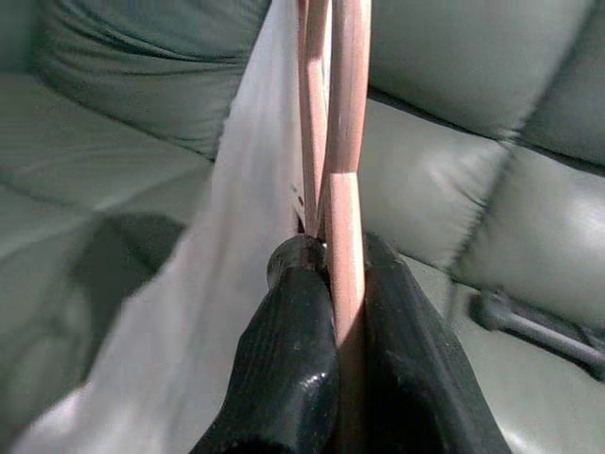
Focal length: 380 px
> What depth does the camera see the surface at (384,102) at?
About 77.8 cm
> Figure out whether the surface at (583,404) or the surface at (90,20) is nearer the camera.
The surface at (583,404)
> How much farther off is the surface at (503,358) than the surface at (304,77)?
About 44.8 cm
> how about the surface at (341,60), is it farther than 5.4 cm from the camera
Yes
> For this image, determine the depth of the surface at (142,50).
About 81.1 cm
